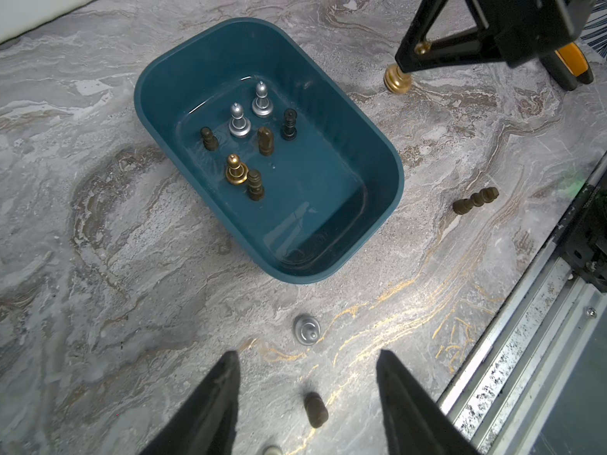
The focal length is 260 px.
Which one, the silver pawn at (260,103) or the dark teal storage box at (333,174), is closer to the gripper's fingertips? dark teal storage box
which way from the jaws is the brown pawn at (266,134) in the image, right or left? left
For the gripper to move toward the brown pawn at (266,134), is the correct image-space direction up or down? up
